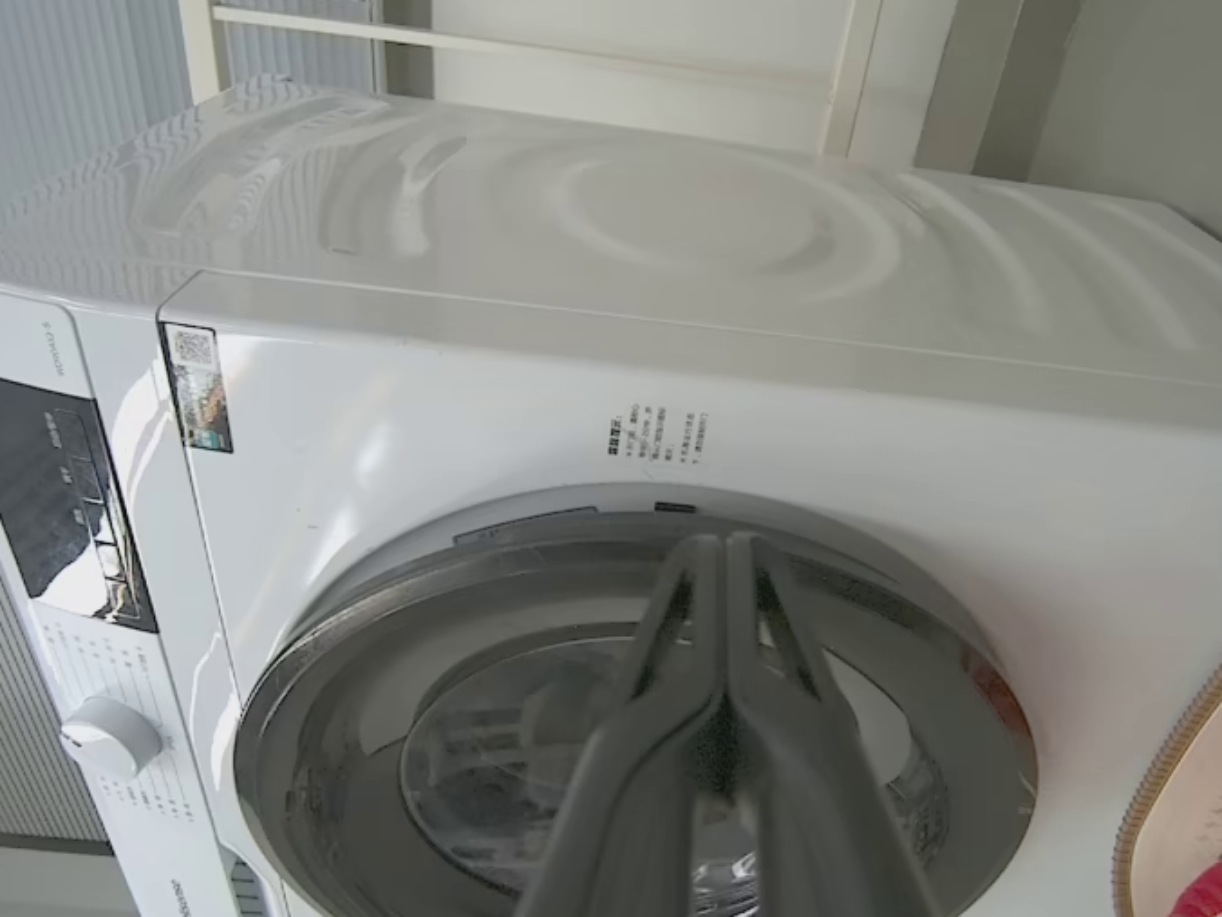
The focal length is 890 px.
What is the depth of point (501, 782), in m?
0.61
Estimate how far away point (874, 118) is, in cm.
123.4
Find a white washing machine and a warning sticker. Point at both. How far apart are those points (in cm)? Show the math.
White washing machine: at (387, 349), depth ~ 40.9 cm
Warning sticker: at (653, 431), depth ~ 42.9 cm
Difference in the image plane ~ 12.7 cm
Depth difference = 42.9 - 40.9 = 2.0 cm
Distance = sqrt(difference in the image plane**2 + depth difference**2) = sqrt(12.7**2 + 2.0**2) = 12.9 cm
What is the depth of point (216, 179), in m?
0.56
